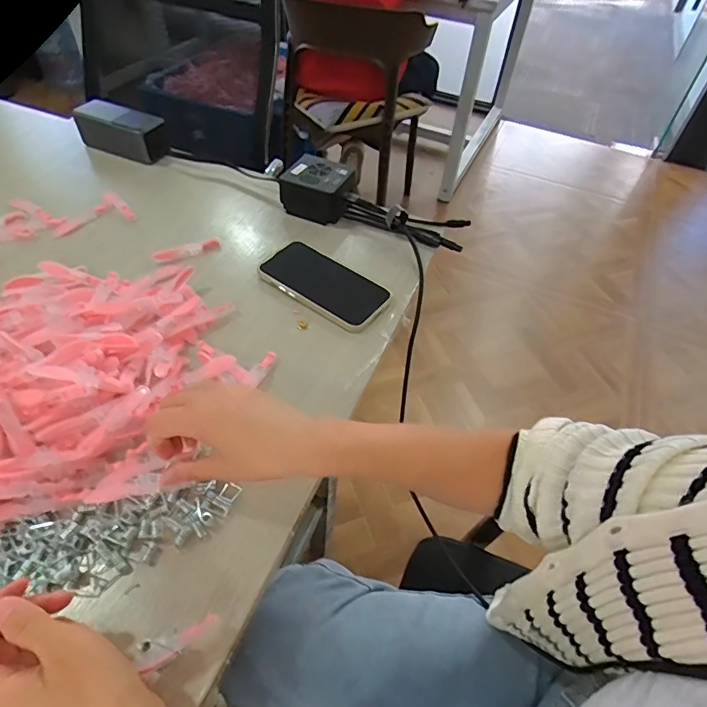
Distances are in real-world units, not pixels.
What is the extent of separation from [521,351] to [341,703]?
1.266 m

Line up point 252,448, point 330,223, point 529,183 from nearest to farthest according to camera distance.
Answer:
point 252,448, point 330,223, point 529,183

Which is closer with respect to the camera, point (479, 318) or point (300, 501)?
point (300, 501)

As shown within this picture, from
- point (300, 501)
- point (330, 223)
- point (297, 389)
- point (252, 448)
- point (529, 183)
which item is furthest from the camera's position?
point (529, 183)

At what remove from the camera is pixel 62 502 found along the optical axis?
1.162ft

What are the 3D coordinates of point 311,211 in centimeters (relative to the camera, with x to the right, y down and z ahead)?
(-5.4, -17.9, 59.7)

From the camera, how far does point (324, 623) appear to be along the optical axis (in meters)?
0.373

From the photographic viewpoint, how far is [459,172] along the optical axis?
1.847m

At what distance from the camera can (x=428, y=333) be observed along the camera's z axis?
143.5 cm

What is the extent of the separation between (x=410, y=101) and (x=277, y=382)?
1315mm

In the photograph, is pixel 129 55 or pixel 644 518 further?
pixel 129 55

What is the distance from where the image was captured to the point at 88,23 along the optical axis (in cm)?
192.4

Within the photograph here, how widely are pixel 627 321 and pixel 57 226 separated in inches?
64.98

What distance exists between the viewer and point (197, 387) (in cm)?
34.1

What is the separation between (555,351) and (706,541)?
1.355 m

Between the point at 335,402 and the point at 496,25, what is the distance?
2.308 meters

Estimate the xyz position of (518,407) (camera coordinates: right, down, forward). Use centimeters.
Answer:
(47.8, 15.6, 137.1)

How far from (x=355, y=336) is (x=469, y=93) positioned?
171.1 centimetres

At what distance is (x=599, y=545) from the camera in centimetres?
27.0

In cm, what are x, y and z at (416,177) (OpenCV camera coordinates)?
(26.4, -74.2, 199.2)

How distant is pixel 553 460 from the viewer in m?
0.319

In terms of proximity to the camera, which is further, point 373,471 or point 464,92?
point 464,92

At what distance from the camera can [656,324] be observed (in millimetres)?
1575
